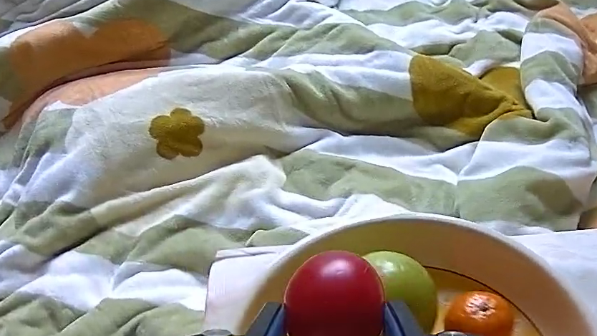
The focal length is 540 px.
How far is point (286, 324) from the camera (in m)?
0.14
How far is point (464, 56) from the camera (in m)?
0.78
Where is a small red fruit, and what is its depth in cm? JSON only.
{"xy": [334, 302], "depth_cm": 13.5}
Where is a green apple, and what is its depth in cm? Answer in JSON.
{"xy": [404, 284], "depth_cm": 24.1}
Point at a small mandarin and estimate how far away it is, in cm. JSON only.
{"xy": [479, 317], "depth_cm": 25.1}
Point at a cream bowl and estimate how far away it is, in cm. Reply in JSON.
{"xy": [515, 259], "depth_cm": 28.2}
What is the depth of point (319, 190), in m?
0.59
